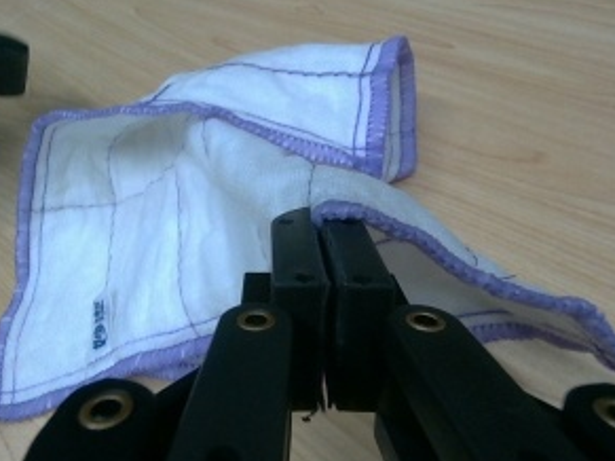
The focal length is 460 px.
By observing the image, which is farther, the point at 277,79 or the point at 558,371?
the point at 277,79

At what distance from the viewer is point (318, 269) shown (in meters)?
0.082

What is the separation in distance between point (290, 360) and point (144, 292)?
13.1 centimetres

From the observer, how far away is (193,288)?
16.9 centimetres

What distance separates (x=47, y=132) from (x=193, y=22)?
0.518ft

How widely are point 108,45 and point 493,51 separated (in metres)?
0.254

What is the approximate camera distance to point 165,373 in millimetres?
166

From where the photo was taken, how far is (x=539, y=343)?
164 mm

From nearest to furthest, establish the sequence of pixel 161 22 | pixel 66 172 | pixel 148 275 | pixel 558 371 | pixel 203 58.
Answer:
pixel 558 371, pixel 148 275, pixel 66 172, pixel 203 58, pixel 161 22

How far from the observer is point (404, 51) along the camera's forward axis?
0.639 feet

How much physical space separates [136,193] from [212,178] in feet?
0.167

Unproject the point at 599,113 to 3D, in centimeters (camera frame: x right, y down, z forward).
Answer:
(13.6, -5.5, 22.7)

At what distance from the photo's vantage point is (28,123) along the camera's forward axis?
27.4 centimetres

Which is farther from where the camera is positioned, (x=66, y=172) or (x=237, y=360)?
(x=66, y=172)

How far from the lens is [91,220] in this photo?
0.209m

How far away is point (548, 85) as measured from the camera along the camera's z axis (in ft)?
0.796

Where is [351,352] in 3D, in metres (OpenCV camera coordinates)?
(0.007, 0.020, 0.078)

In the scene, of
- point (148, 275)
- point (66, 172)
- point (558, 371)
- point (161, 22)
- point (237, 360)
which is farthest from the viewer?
point (161, 22)

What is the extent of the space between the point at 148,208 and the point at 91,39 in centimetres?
20.4

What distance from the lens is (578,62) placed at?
9.85 inches

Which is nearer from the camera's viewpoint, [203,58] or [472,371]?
[472,371]

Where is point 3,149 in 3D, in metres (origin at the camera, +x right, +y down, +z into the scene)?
(-0.184, -0.049, 0.262)

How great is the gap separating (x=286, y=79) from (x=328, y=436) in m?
0.136
